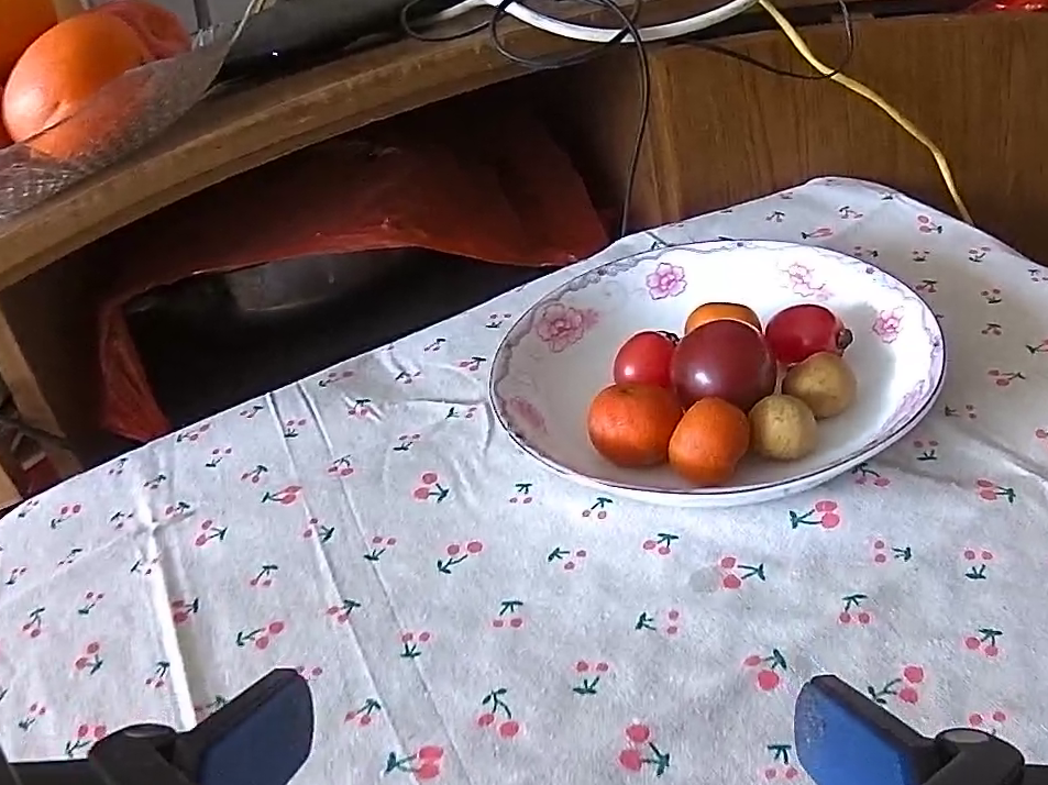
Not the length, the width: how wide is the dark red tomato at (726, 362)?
The breadth of the dark red tomato at (726, 362) is about 38 mm.
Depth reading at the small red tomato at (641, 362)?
The z-distance from the camera to the small red tomato at (641, 362) is 316 mm.
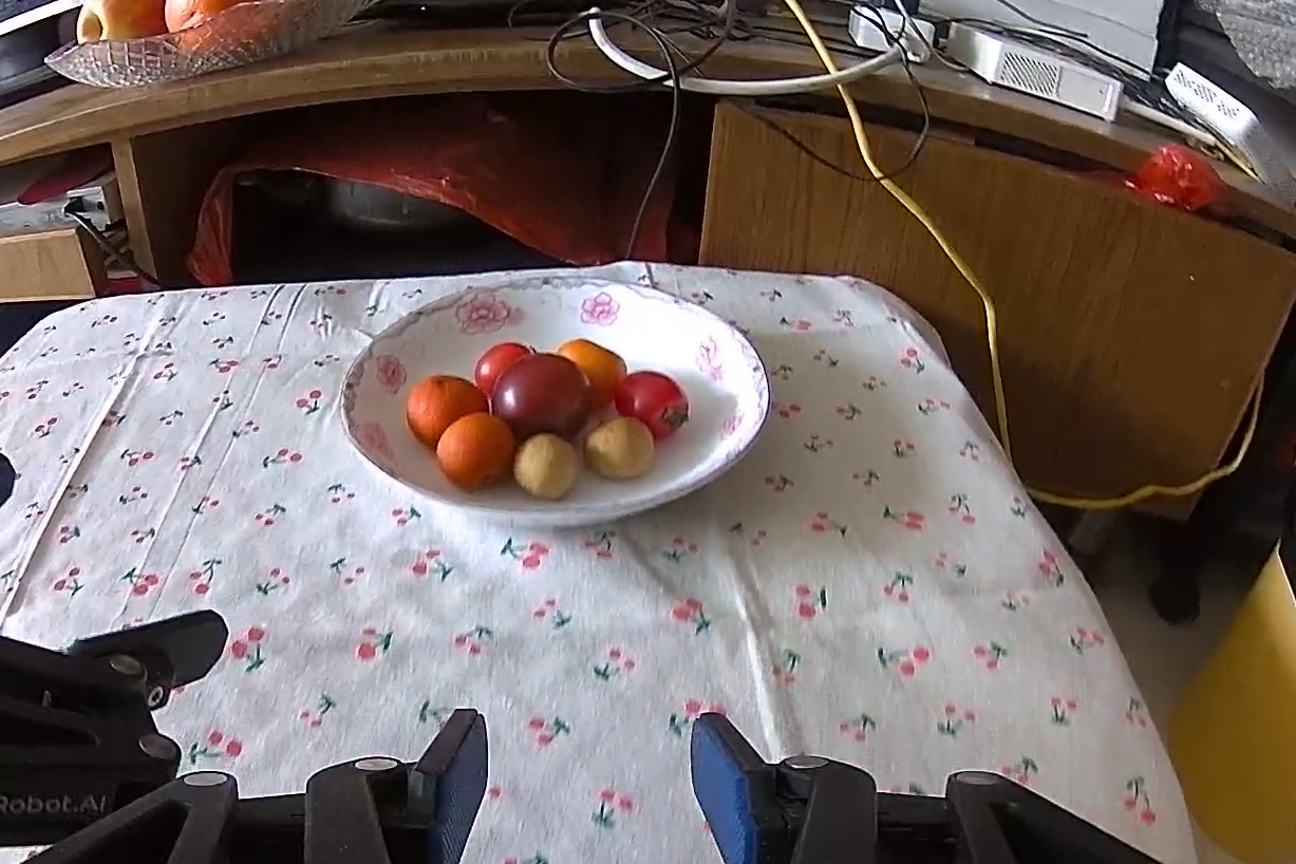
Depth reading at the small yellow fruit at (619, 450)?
The z-distance from the camera to the small yellow fruit at (619, 450) is 298 mm.
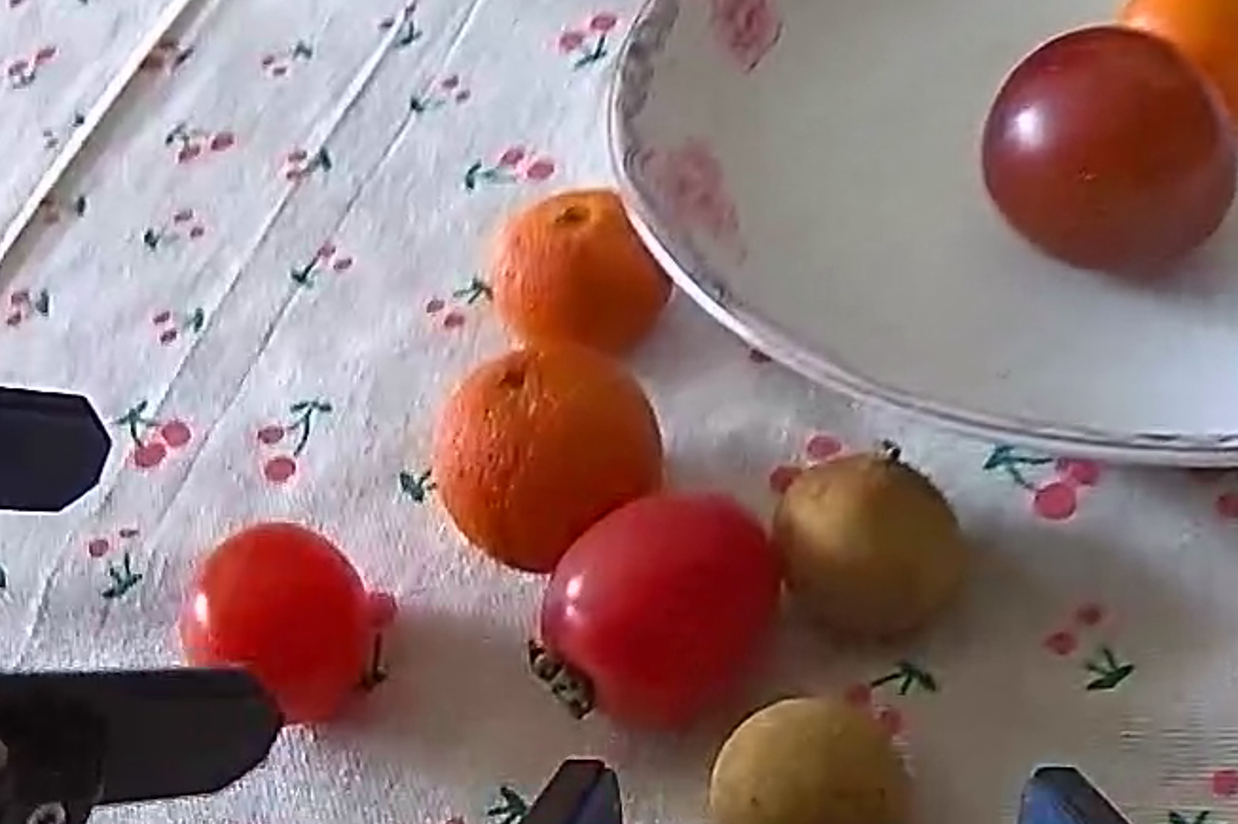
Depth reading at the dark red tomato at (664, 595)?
The z-distance from the camera to the dark red tomato at (664, 595) is 179 mm.
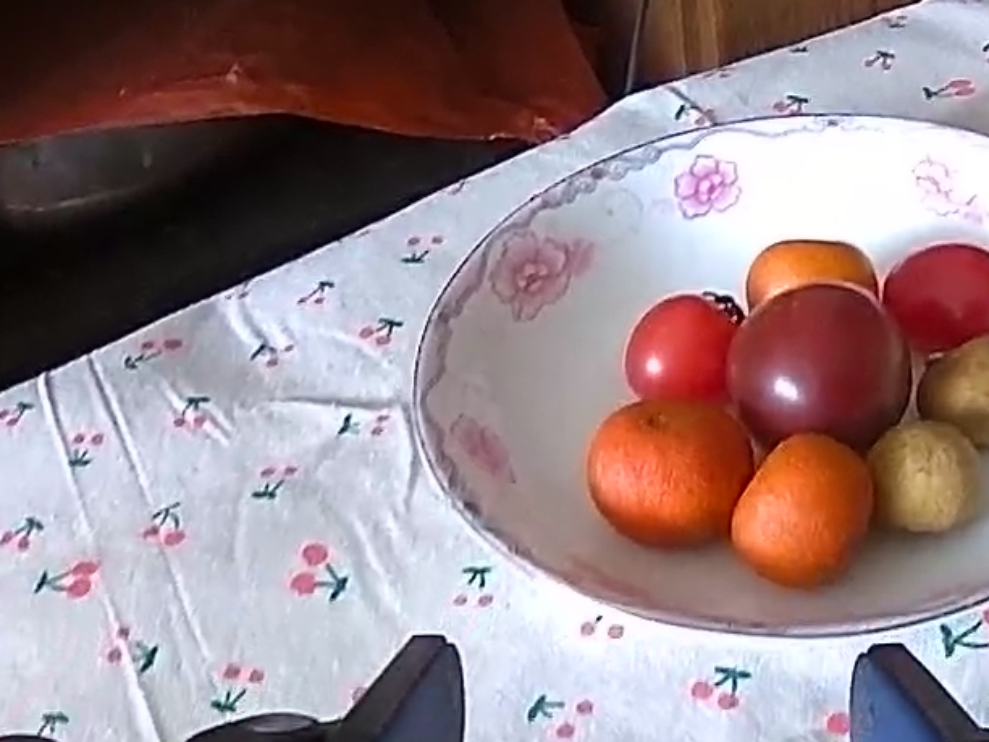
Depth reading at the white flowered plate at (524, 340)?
The z-distance from the camera to the white flowered plate at (524, 340) is 297 mm.
